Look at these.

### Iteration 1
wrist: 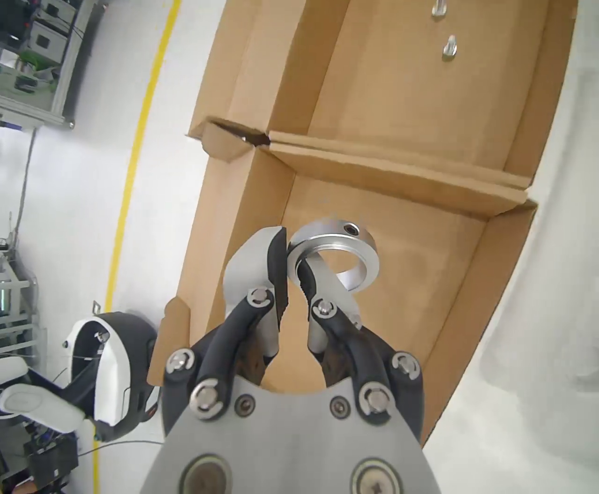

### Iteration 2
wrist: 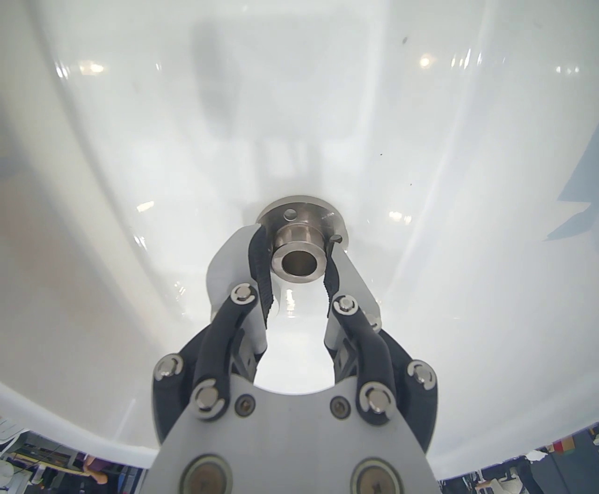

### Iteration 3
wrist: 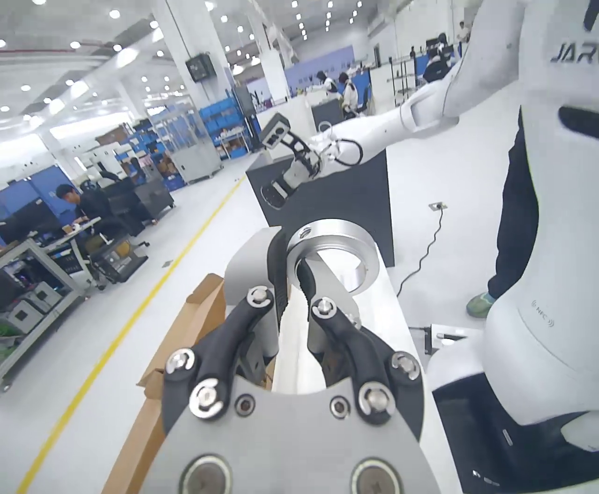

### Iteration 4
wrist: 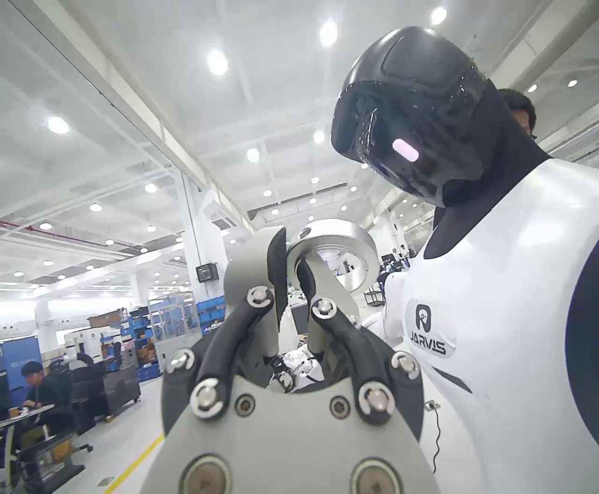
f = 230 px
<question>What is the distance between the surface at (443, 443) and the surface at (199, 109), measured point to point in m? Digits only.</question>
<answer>6.34</answer>
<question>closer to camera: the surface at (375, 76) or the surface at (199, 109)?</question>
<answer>surface at (375, 76)</answer>
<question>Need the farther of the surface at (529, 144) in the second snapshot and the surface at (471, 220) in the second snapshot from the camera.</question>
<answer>surface at (471, 220) in the second snapshot</answer>
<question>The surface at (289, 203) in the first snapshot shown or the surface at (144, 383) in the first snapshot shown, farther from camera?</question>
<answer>surface at (144, 383) in the first snapshot shown</answer>
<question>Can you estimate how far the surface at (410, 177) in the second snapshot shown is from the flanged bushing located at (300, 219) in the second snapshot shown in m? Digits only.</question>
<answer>0.06</answer>
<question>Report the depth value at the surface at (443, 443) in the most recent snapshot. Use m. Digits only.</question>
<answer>1.37</answer>
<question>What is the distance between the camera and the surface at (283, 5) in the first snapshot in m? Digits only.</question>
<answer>0.23</answer>
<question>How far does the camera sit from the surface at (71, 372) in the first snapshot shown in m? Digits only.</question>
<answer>1.22</answer>
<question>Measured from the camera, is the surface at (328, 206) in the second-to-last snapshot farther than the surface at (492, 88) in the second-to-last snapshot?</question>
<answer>Yep</answer>
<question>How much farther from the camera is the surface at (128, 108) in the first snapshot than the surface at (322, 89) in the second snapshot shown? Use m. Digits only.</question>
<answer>1.46</answer>
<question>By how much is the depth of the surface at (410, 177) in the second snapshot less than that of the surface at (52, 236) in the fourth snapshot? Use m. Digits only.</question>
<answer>6.02</answer>
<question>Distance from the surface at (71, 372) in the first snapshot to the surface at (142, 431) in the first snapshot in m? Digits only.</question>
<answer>0.74</answer>
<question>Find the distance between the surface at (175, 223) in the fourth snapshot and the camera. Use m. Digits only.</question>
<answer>7.43</answer>
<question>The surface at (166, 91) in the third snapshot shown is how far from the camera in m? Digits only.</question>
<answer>6.06</answer>
